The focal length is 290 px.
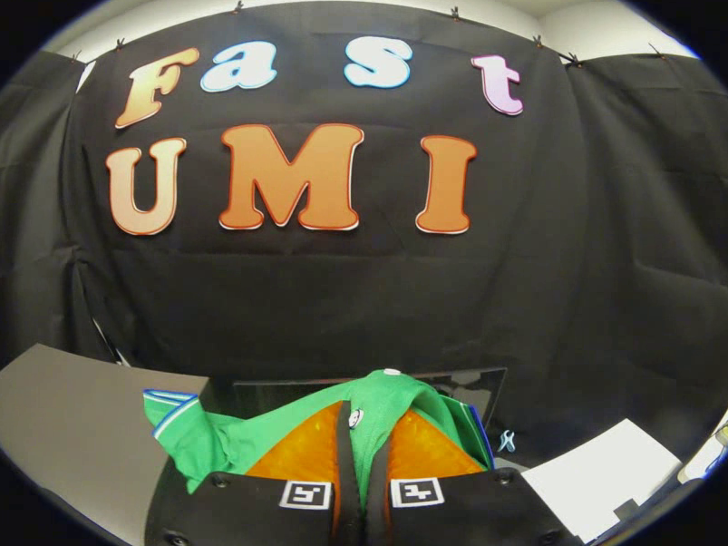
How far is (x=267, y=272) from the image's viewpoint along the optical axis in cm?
77.7

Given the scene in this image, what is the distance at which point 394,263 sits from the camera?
0.829 meters

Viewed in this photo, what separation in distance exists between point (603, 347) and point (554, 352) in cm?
21.9

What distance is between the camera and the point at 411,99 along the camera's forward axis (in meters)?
0.708

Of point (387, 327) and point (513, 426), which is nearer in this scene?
point (387, 327)

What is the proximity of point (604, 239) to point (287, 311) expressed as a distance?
1112 mm

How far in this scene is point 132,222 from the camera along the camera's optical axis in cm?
65.5

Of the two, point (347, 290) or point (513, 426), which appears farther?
point (513, 426)

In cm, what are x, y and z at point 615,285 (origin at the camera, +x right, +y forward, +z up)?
(90.1, 75.0, -4.7)

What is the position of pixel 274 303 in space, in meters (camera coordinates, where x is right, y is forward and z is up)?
(-0.256, 0.801, -0.099)

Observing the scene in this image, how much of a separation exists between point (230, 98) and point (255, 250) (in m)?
0.532

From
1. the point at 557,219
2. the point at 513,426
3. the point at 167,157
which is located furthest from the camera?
the point at 513,426

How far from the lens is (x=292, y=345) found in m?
0.842

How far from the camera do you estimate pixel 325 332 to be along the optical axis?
33.30 inches

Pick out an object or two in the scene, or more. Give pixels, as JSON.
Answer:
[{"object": "green garment", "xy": [212, 441]}, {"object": "dark glossy panel", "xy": [475, 388]}]

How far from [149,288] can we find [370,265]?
0.702 m

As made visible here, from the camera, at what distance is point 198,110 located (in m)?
0.610

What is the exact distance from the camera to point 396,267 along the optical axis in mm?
832
